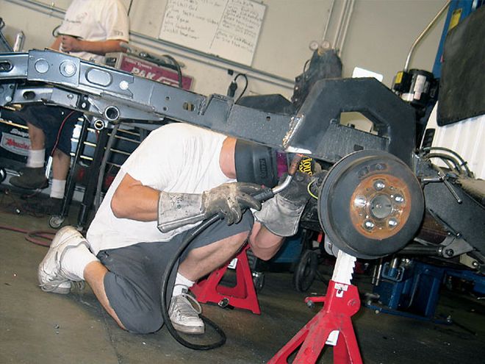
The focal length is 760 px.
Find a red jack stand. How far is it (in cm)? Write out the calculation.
Pixel: (230, 293)
Edges: (191, 290), (253, 285)
Size in the image = √((253 − 191)² + (290 − 285)²) = 62 px
Real size ≈ 24.6 cm
Depth = focal length × real size / size in the image = 760 × 24.6 / 62 = 301.5 cm
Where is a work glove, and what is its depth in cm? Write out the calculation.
Pixel: (206, 205)
Edges: (158, 214), (261, 190)
Size in the image = √((261 − 158)² + (214 − 190)²) = 106 px
Real size ≈ 31.5 cm
Depth = focal length × real size / size in the image = 760 × 31.5 / 106 = 225.8 cm
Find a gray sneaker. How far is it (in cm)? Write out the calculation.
Pixel: (54, 262)
Edges: (50, 291), (70, 226)
Size in the image = √((70 − 50)² + (291 − 226)²) = 68 px
Real size ≈ 22.8 cm
Depth = focal length × real size / size in the image = 760 × 22.8 / 68 = 254.8 cm
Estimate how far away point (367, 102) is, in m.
2.06
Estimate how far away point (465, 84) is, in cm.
248.0
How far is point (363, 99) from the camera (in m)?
2.06
